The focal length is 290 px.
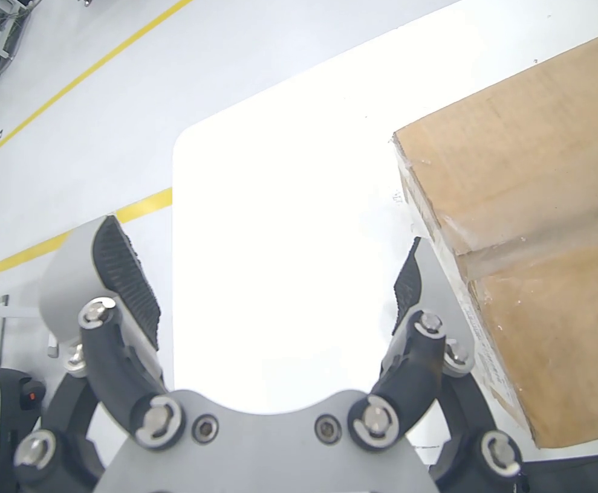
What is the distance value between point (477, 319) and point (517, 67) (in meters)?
0.36

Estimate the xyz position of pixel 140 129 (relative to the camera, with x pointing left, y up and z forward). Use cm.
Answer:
(95.7, 70.6, 160.6)

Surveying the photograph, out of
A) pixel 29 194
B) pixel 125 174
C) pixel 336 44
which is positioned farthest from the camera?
pixel 29 194

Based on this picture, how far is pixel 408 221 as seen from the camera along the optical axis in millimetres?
387

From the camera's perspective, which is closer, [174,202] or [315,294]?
[315,294]

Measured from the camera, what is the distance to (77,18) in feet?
7.71

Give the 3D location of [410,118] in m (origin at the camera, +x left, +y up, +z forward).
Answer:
(-0.158, 0.182, 0.409)

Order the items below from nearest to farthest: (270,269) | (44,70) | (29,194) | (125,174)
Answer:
1. (270,269)
2. (125,174)
3. (29,194)
4. (44,70)

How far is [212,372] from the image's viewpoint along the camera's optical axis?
0.45 metres

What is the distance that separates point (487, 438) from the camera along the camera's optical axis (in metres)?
0.07

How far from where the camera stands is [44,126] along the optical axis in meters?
2.12

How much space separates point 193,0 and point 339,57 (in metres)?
1.91

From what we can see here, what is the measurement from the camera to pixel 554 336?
185mm

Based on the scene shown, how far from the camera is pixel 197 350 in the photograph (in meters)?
0.46

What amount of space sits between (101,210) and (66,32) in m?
2.37

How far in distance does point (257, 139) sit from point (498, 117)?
37.4cm

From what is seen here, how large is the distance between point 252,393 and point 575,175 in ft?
1.39

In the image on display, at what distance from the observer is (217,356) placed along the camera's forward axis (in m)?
0.45

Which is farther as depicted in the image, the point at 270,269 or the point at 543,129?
the point at 270,269

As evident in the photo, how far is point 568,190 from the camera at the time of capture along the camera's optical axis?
0.20 meters

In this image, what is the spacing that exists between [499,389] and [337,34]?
143.8cm

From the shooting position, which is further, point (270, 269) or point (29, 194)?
point (29, 194)

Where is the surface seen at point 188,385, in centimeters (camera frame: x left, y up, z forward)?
(17.6, -22.2, 45.7)
